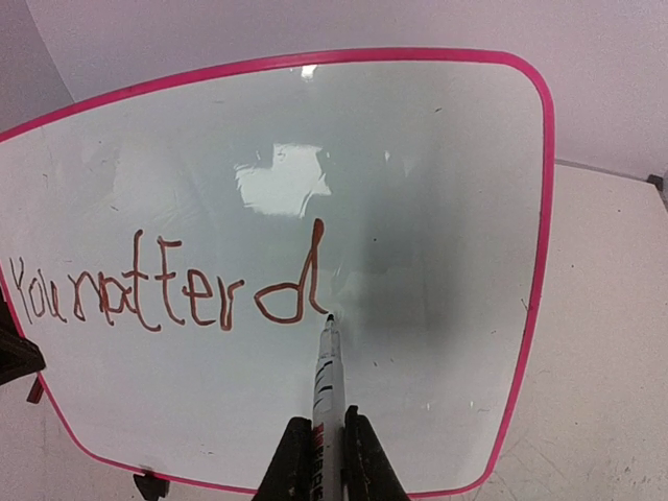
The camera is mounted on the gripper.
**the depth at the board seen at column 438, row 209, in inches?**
The depth is 6.0 in.

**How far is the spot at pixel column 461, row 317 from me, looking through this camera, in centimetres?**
Approximately 16.7 cm.

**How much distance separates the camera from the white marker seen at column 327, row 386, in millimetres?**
Estimated at 110 mm.

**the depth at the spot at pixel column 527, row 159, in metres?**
About 0.140 m.

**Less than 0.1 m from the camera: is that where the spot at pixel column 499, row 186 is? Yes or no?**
No

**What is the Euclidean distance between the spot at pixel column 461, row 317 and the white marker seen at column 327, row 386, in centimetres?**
Somewhere around 8.9 cm.

